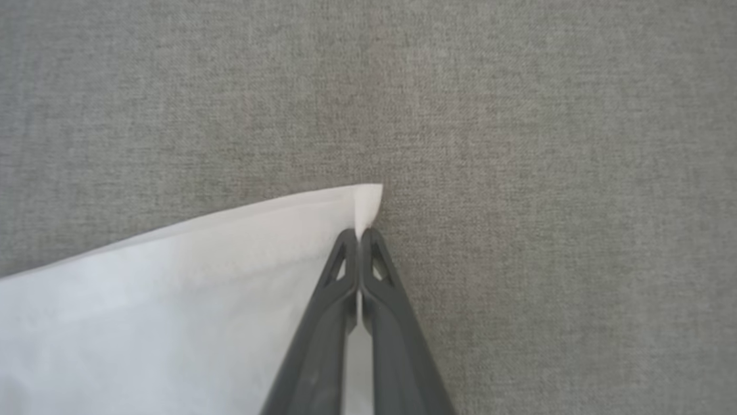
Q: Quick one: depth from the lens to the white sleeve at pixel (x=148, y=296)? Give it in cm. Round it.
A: Depth: 10 cm.
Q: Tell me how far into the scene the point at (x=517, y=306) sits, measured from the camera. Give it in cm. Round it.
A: 10 cm from the camera.
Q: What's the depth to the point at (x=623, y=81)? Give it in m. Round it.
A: Approximately 0.11 m.
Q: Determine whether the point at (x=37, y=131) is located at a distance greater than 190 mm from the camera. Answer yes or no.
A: No.
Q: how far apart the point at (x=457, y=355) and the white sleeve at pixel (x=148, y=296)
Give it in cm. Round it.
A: I get 10 cm.
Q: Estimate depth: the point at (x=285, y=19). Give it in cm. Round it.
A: Close to 11 cm.
